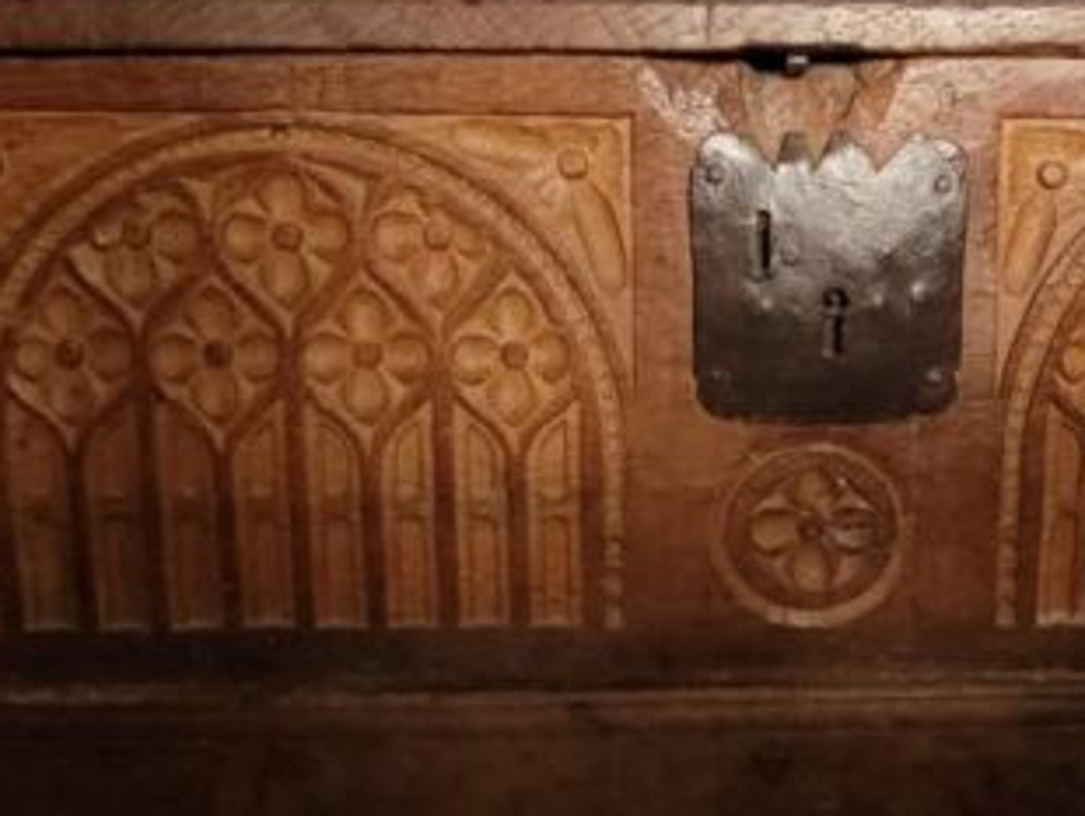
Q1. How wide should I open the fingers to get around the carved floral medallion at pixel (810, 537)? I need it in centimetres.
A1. I'd say 11.5 cm.

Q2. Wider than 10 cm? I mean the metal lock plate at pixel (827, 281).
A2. Yes.

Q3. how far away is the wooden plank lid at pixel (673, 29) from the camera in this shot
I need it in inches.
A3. Estimated at 40.3 in.

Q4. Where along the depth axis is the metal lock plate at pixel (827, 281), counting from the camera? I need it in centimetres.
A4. Somewhere near 106.8 cm.

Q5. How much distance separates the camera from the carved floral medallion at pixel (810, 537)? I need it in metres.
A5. About 1.110 m.

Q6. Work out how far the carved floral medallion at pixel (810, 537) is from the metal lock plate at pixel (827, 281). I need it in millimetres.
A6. Around 157 mm.

